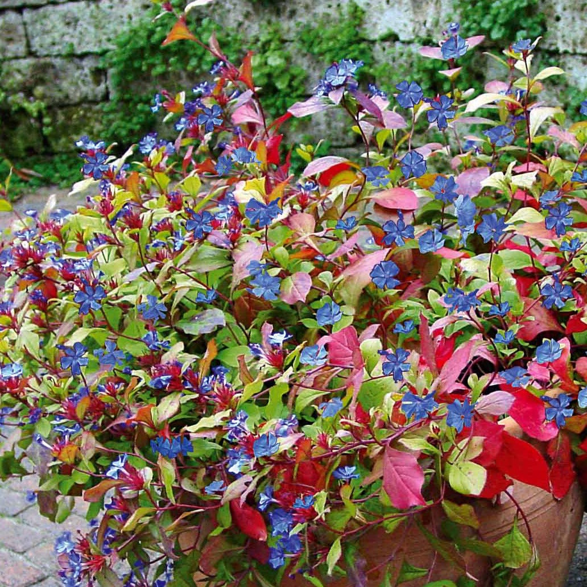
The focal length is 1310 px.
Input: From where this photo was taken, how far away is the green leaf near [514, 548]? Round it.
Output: 97 cm.
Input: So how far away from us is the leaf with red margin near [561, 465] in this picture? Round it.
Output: 100 cm.
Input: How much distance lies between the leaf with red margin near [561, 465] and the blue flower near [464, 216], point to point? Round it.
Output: 20 cm.
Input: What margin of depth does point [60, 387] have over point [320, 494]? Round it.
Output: 14 cm.
